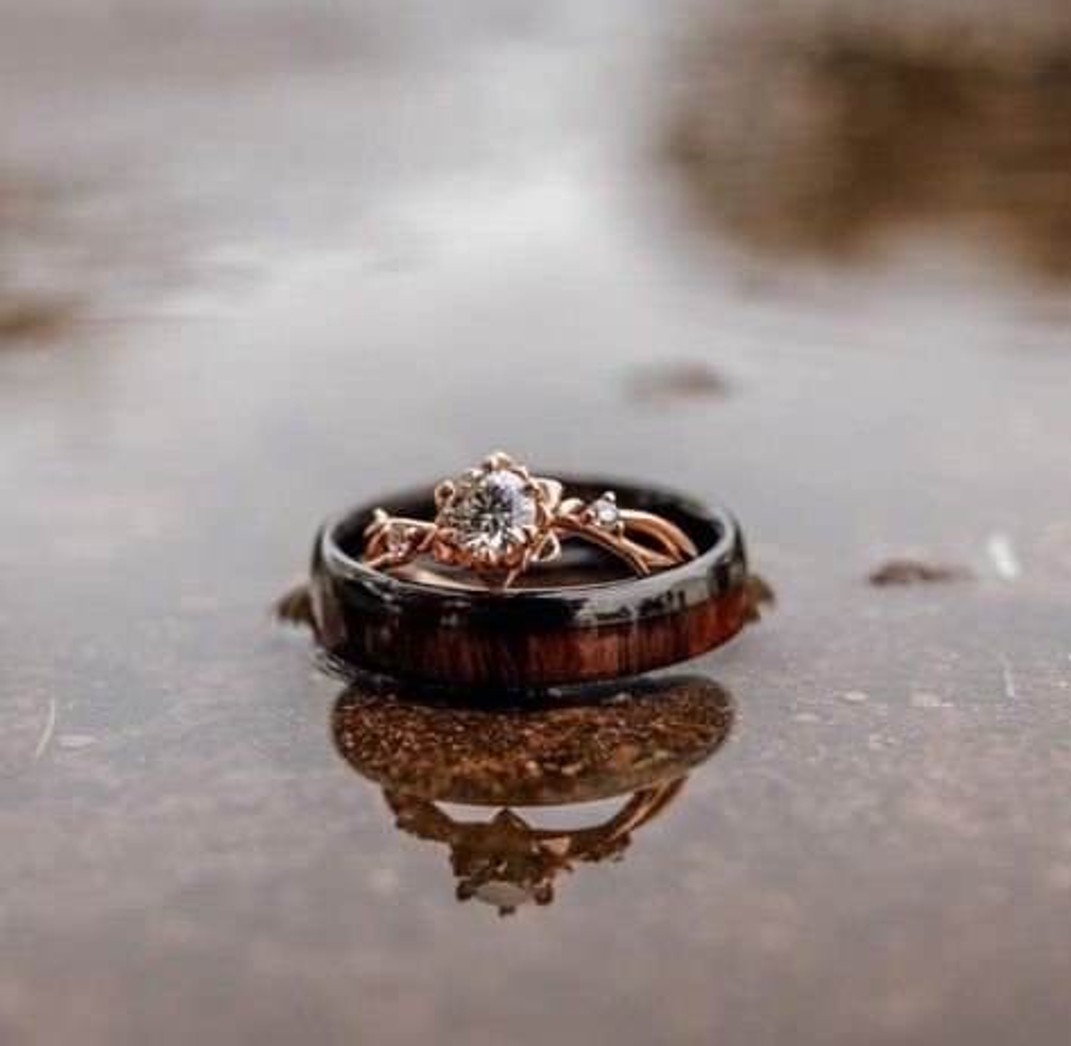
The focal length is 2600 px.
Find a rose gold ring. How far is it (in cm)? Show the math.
Location: (519, 526)
Opposite edges: (370, 524), (689, 537)
Apparent size = sqrt((689 - 370)**2 + (537 - 524)**2) = 319 px
Real size ~ 1.7 cm
Distance = focal length * real size / apparent size = 2600 * 1.7 / 319 = 13.9 cm
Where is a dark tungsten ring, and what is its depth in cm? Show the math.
Location: (535, 610)
Opposite edges: (313, 614), (748, 601)
Apparent size = sqrt((748 - 313)**2 + (614 - 601)**2) = 435 px
Real size ~ 2.3 cm
Distance = focal length * real size / apparent size = 2600 * 2.3 / 435 = 13.7 cm
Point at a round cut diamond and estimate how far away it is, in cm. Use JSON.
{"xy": [492, 512], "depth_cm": 13.9}
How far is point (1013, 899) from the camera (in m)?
0.12
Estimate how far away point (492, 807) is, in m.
0.13
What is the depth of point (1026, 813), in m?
0.12
